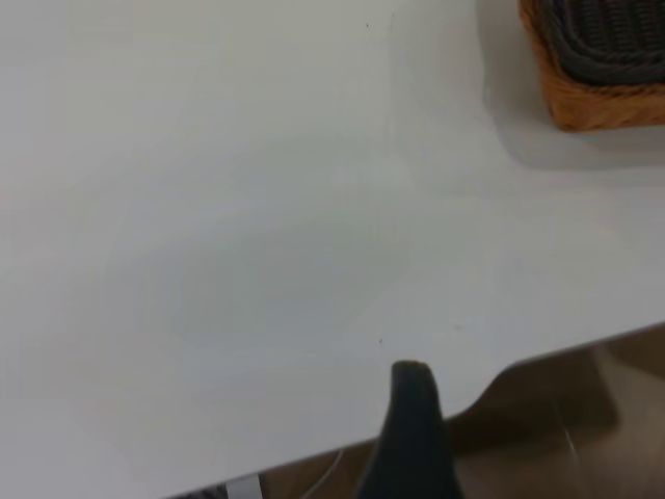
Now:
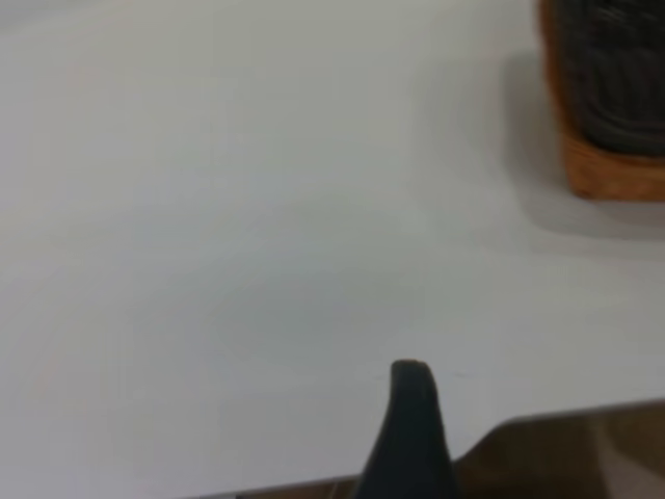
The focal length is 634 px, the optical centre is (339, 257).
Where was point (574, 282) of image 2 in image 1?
[563, 218]
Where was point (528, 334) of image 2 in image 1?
[522, 276]
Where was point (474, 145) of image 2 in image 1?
[452, 87]
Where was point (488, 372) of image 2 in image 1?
[487, 318]
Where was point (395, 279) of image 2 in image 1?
[386, 235]
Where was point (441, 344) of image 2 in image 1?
[438, 296]
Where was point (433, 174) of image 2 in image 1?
[414, 122]
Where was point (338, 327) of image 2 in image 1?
[335, 291]
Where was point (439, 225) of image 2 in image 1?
[424, 175]
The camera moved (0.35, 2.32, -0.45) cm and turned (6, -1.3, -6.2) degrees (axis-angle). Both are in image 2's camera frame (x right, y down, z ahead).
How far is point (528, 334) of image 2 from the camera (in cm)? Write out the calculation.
In image 1: (522, 276)
Lens distortion: small
With the camera's turn undone = (522, 276) rotated by (-6, 1.3, 6.2) degrees = (533, 364)
Disparity in y = 364 - 334 = 30 px
Pixels from centre = 364 - 257 = 107 px
Depth = (focal length * move down - pixels from centre * move ahead) / disparity = (634 * 2.32 - 107 * (-0.45)) / 30 = (1470.88 - (-48.15)) / 30 = 1519.03 / 30 = 50.6 cm
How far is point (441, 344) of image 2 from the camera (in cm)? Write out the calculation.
In image 1: (438, 296)
Lens distortion: small
With the camera's turn undone = (438, 296) rotated by (-6, 1.3, 6.2) degrees = (446, 375)
Disparity in y = 375 - 344 = 31 px
Pixels from centre = 375 - 257 = 118 px
Depth = (focal length * move down - pixels from centre * move ahead) / disparity = (634 * 2.32 - 118 * (-0.45)) / 31 = (1470.88 - (-53.1)) / 31 = 1523.98 / 31 = 49.2 cm
